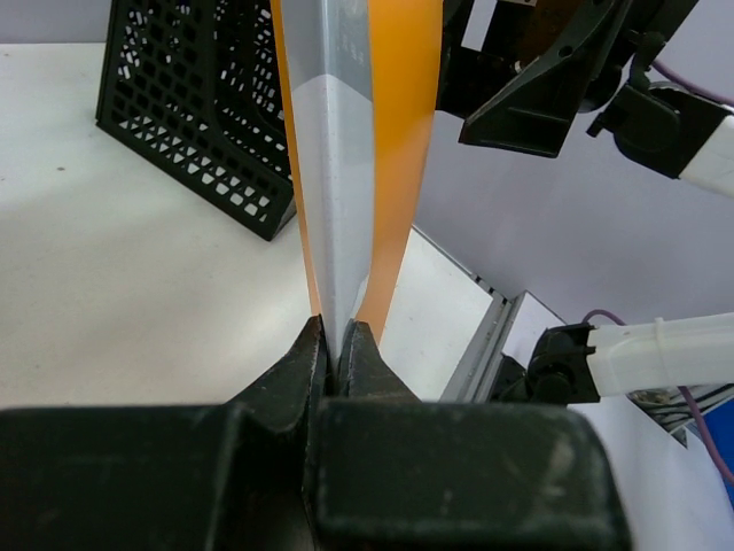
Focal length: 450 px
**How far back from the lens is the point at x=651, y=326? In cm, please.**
Roughly 44.5 centimeters.

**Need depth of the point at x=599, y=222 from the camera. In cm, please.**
Roughly 69.6 centimeters.

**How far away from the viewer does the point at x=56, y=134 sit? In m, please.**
Roughly 0.510 meters.

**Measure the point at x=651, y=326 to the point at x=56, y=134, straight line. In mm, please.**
Roughly 676 millimeters.

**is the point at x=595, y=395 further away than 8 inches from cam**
Yes.

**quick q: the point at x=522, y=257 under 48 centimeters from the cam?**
No.

